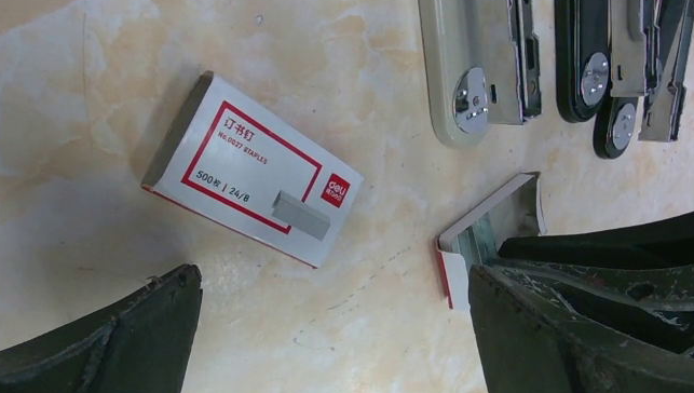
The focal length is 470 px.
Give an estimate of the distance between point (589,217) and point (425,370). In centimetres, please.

16

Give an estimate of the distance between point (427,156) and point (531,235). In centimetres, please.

8

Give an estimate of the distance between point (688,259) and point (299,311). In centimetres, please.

15

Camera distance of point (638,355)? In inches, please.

3

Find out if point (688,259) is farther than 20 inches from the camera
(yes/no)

No

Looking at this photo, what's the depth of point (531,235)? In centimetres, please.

24

